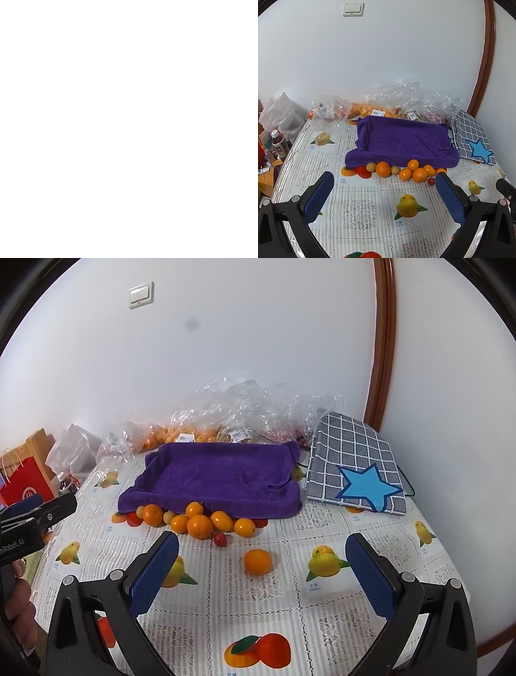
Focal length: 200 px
Query: From the camera, how far is the checked cloth at pixel (351, 457)? A rough figure will do. Don't use digits.
Result: Forty-seven centimetres.
Query: How far back from the lens is the purple towel at pixel (220, 477)? A rough figure will do. Don't use digits.
Result: Forty-five centimetres.
Query: What's the z-distance of the printed tablecloth at pixel (258, 605) from the camera? A rough figure will do. Don't use digits.
Result: Twenty-three centimetres.
Query: How far is the spot at pixel (407, 494) from me, looking through this camera? A rough figure will do. Don't use digits.
Result: Forty-five centimetres.
Query: Depth estimate for the small red fruit at pixel (220, 539), please. A rough figure will do. Don't use digits.
Result: Thirty centimetres.
Query: Tell me the distance from the viewpoint to the spot at pixel (325, 335). A rough figure will do. Don't use digits.
Result: Fifty centimetres.
Query: From the camera's point of view, how much farther is the spot at pixel (112, 436) than the fruits at pixel (200, 520)? A rough figure will do. Don't use digits.
Result: Sixteen centimetres.
